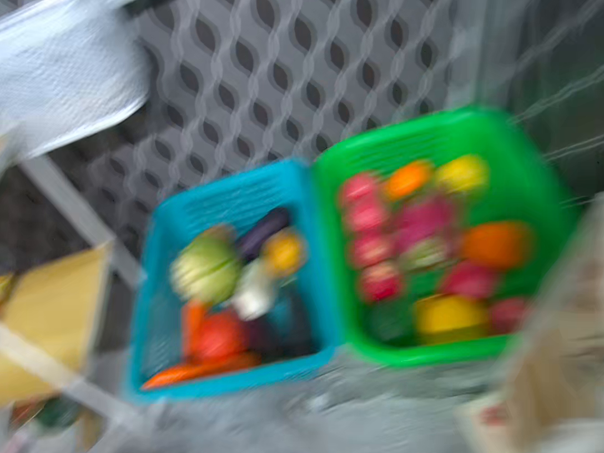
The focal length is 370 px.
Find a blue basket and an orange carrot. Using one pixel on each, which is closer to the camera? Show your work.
Blue basket: at (236, 199), depth: about 64.1 cm
Orange carrot: at (180, 373), depth: about 46.9 cm
Compare the depths: 46.9 < 64.1
Closer to the camera: orange carrot
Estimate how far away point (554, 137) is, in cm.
43.2
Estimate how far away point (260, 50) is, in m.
0.508
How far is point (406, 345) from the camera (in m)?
0.436
